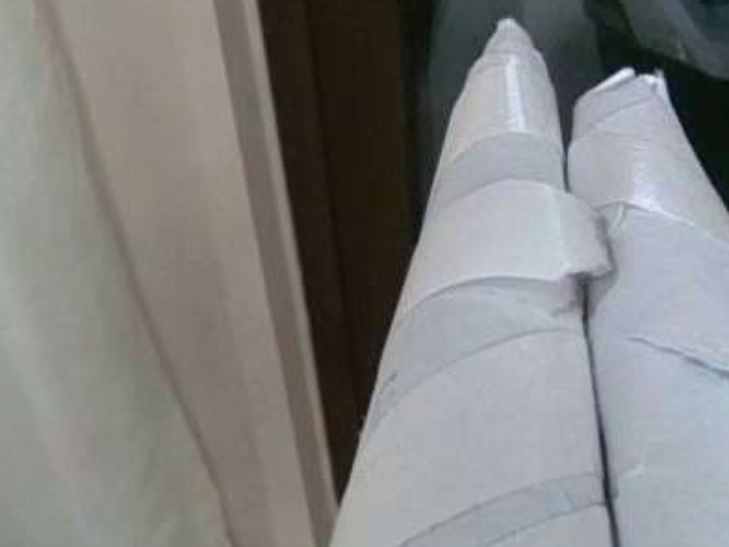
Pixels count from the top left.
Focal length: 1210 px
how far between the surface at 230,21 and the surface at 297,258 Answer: 10.5 in
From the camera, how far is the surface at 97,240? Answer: 33.5 in
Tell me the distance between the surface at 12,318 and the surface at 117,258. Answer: 3.3 in
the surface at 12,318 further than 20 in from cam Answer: yes
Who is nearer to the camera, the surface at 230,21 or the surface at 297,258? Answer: the surface at 230,21
